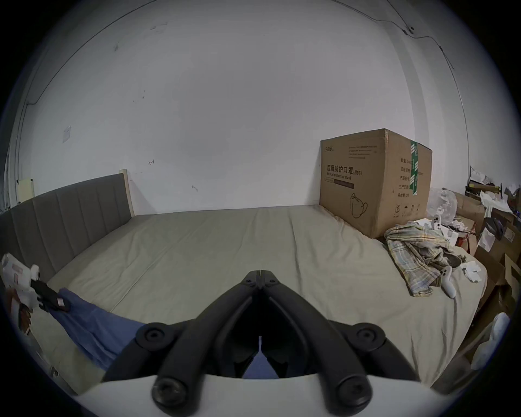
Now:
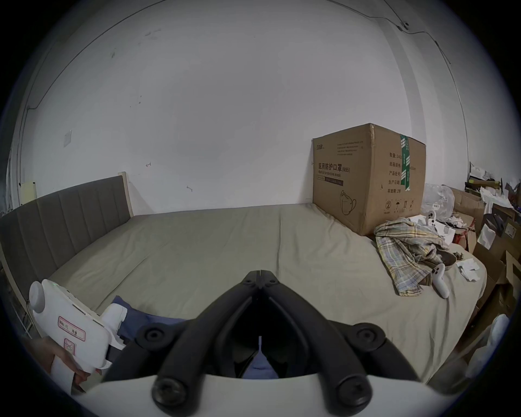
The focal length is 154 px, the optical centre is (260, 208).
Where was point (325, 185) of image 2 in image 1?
[334, 188]
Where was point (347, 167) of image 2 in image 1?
[359, 171]
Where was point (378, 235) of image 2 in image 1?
[390, 239]
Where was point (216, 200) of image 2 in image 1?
[222, 201]
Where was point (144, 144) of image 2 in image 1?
[147, 141]
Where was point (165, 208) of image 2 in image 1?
[168, 208]
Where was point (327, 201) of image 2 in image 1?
[335, 203]
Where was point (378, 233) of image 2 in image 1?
[389, 236]
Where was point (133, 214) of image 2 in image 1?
[134, 214]
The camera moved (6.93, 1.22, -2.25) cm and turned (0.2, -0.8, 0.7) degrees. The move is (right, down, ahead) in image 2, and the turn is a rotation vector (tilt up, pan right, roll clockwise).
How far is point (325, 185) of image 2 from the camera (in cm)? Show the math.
In image 1: (334, 188)
Lens distortion: too large to triangulate
Depth ≈ 94.3 cm
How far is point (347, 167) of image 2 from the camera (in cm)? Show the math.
In image 1: (359, 171)
Lens distortion: too large to triangulate
Depth ≈ 68.2 cm
